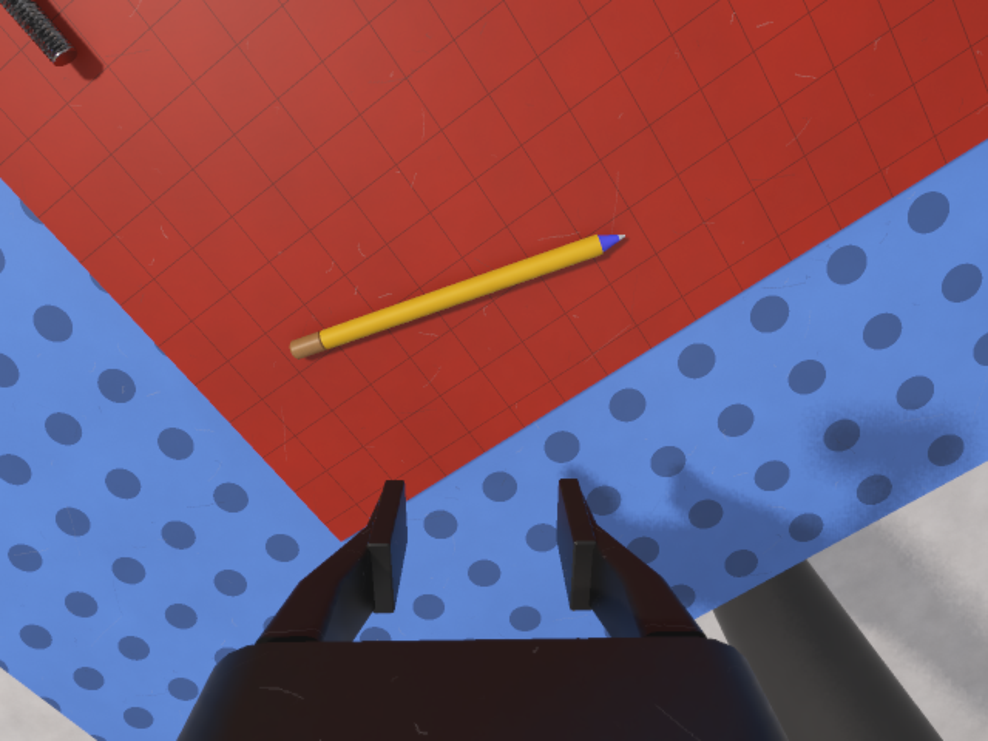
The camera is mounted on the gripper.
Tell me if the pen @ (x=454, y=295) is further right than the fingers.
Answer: nope
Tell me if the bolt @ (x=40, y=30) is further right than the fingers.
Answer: nope
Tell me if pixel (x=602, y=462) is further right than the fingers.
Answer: yep
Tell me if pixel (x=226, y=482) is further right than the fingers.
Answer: nope
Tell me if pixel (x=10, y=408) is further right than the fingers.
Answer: nope
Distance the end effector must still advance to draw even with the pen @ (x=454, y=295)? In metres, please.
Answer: 0.095 m forward.
